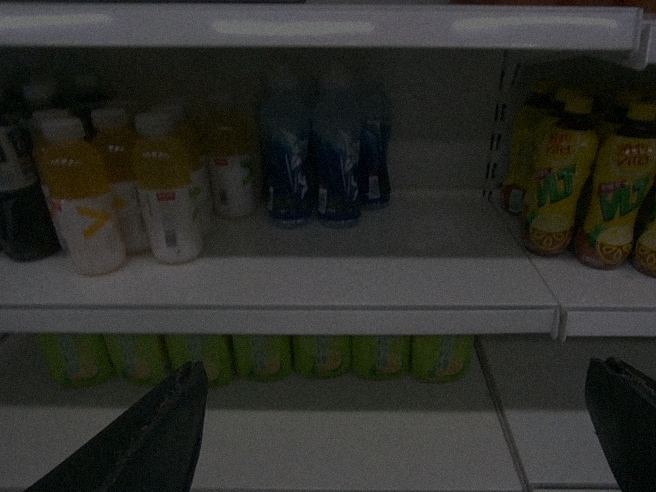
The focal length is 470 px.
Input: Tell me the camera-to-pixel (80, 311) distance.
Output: about 0.553 metres
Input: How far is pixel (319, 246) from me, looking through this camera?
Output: about 0.672 metres
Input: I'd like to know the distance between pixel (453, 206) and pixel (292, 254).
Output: about 0.305 metres
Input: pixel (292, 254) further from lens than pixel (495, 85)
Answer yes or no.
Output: no
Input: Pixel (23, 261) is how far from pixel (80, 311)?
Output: about 0.164 metres
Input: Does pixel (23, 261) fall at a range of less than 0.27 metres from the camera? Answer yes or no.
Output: no
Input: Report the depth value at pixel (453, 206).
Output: about 0.791 metres
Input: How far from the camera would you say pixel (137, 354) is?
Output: about 0.759 metres
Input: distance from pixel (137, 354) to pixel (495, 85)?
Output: about 0.716 metres
